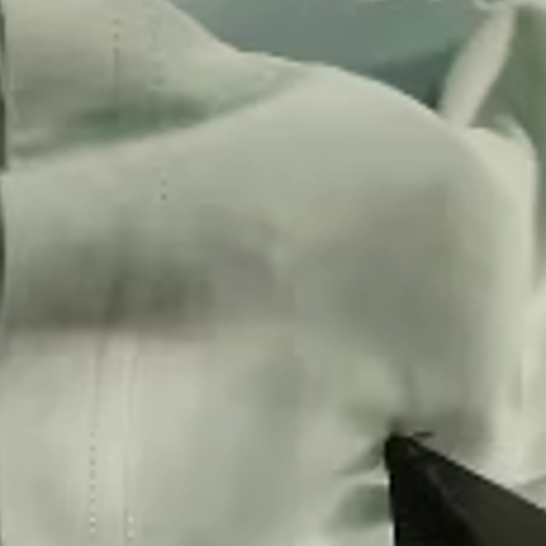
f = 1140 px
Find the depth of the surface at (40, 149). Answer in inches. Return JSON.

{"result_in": 6.2}

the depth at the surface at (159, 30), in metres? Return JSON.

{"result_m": 0.167}

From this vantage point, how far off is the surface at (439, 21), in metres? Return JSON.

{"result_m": 0.221}

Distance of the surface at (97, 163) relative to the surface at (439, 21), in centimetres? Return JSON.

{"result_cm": 9.0}

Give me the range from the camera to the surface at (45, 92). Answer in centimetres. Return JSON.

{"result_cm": 15.7}

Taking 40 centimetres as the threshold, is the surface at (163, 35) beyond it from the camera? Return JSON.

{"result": false}

